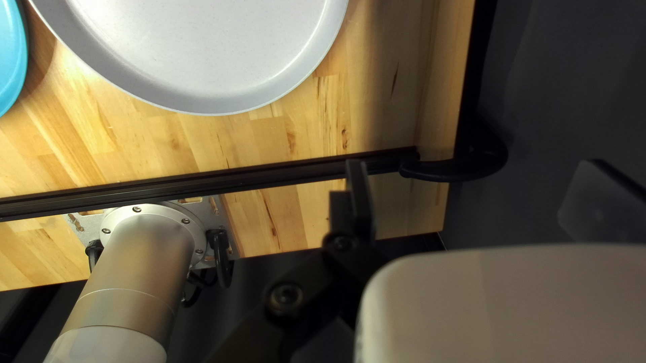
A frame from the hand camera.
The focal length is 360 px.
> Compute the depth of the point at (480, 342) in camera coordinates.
0.060 meters from the camera.
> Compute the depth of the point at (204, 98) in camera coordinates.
0.352 meters from the camera.
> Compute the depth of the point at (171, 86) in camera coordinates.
0.343 meters from the camera.
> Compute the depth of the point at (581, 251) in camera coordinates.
0.078 meters from the camera.
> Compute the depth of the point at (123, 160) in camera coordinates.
0.391 meters from the camera.
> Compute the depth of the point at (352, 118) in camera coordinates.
0.384 meters from the camera.
